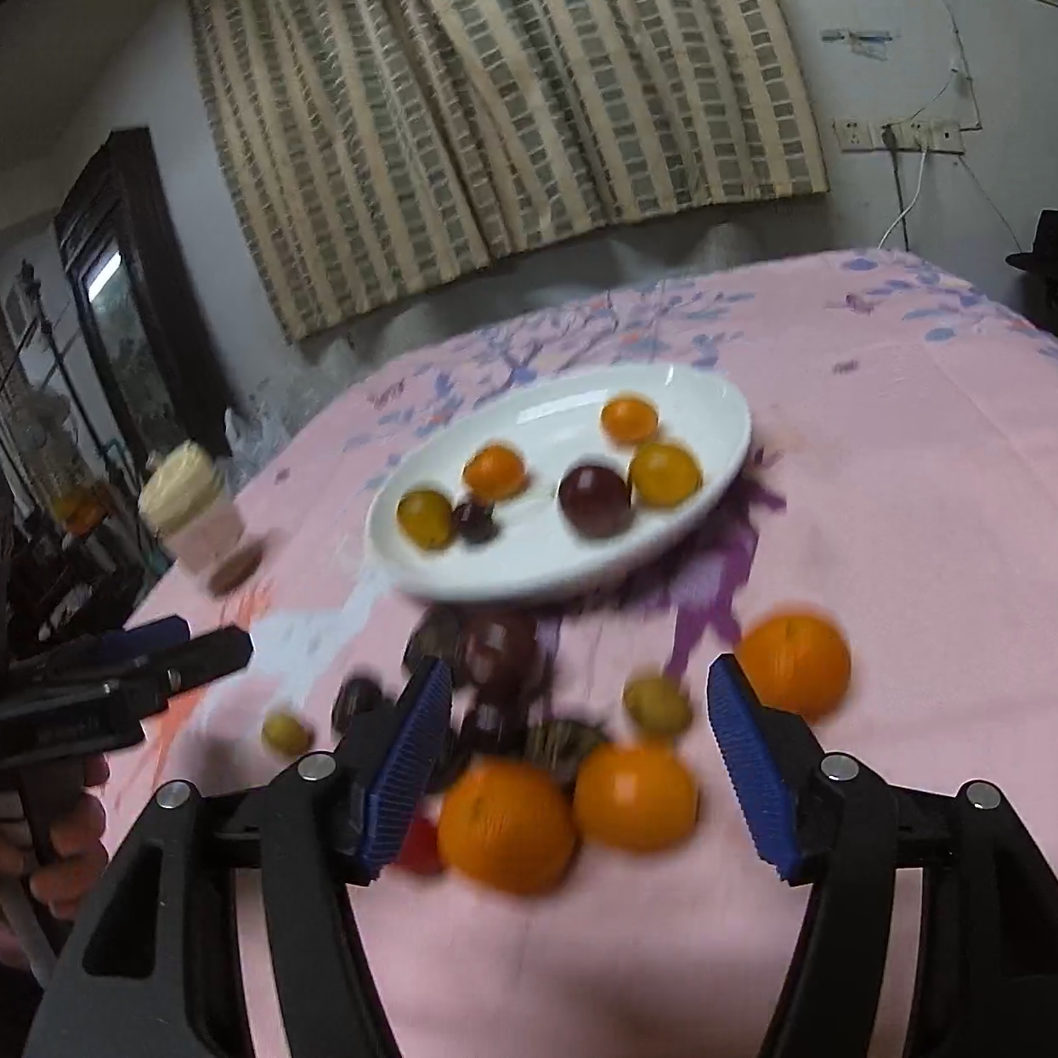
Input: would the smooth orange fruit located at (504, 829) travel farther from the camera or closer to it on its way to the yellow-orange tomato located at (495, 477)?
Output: farther
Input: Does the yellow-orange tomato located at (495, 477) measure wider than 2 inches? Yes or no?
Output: No.
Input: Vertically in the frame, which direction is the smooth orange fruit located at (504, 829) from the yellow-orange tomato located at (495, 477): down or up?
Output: down
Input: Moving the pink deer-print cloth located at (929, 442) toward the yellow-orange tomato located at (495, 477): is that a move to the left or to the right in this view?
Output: left
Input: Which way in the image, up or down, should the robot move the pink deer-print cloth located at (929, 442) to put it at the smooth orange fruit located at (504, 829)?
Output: down
